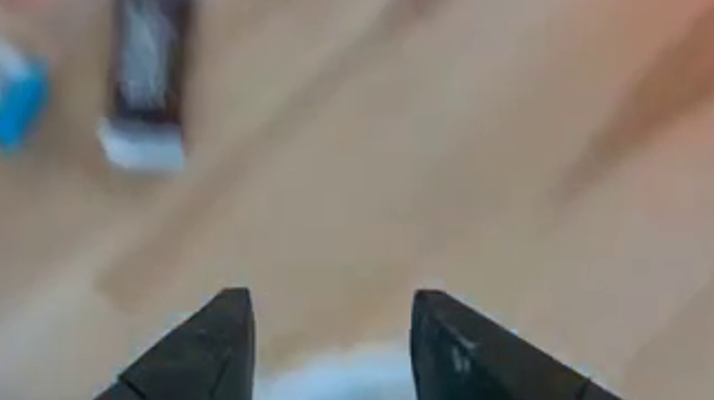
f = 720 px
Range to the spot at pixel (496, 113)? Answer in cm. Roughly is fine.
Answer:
Estimated at 31 cm.
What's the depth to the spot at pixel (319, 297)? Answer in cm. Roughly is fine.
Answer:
Around 29 cm.
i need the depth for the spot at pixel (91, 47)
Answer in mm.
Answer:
Estimated at 271 mm.
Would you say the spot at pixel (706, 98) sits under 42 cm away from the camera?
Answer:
Yes
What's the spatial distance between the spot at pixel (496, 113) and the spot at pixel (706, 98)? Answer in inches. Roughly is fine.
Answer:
Best guess: 4 in.
